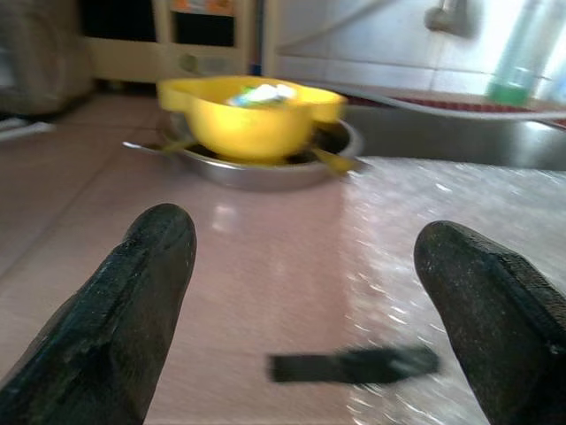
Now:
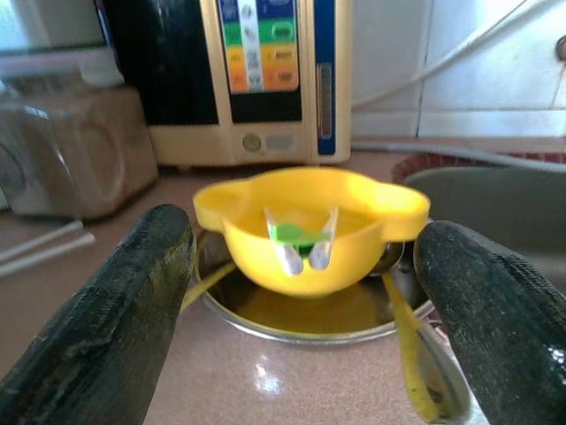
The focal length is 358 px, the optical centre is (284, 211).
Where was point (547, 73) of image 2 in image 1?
[420, 38]
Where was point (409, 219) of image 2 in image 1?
[329, 106]
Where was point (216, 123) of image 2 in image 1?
[153, 40]
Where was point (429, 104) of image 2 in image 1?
[335, 54]
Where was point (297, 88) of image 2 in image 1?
[232, 16]
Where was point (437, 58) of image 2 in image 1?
[342, 12]
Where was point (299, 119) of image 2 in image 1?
[232, 45]
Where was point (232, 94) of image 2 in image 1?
[170, 10]
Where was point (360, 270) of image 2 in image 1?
[294, 140]
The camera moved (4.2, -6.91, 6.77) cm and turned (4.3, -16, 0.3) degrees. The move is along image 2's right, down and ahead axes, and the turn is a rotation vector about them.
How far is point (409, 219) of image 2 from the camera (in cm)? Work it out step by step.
Match in image 1: (329, 106)
Lens distortion: small
With the camera's turn undone = (329, 106) rotated by (-4.3, 16, -0.3) degrees = (435, 127)
Shift in y = 127 - 219 = -92 px
Pixels from centre = 127 - 211 = -84 px
Depth = (focal length * move down - pixels from centre * move ahead) / shift = (358 * (-6.91) - (-84) * 6.77) / (-92) = (-2473.78 - (-568.68)) / (-92) = -1905.1 / (-92) = 20.7 cm
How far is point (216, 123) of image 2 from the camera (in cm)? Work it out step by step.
Match in image 1: (153, 40)
Lens distortion: small
With the camera's turn undone = (153, 40) rotated by (-4.3, 16, -0.3) degrees = (260, 81)
Shift in x = 260 - 216 = 44 px
Pixels from centre = 260 - 284 = -24 px
Depth = (focal length * move right - pixels from centre * move ahead) / shift = (358 * 4.2 - (-24) * 6.77) / 44 = (1503.6 - (-162.48)) / 44 = 1666.08 / 44 = 37.9 cm
